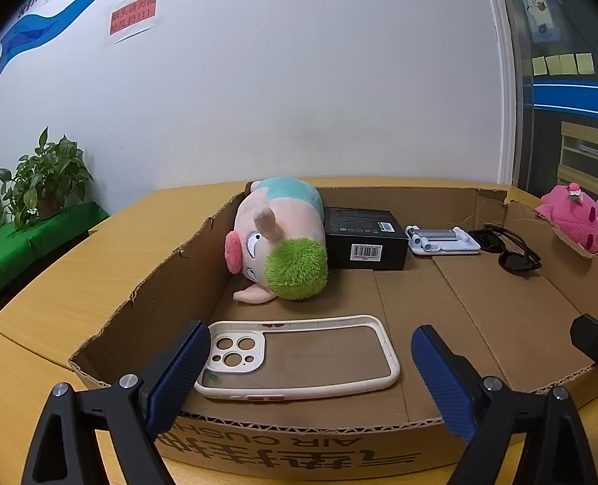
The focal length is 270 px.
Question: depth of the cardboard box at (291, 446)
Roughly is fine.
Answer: The depth is 83 mm.

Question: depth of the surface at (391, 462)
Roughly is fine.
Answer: The depth is 92 mm.

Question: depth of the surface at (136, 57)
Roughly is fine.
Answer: The depth is 707 mm.

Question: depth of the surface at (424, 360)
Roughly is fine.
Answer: The depth is 92 mm.

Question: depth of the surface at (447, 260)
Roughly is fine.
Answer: The depth is 324 mm.

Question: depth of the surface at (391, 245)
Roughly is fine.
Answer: The depth is 298 mm.

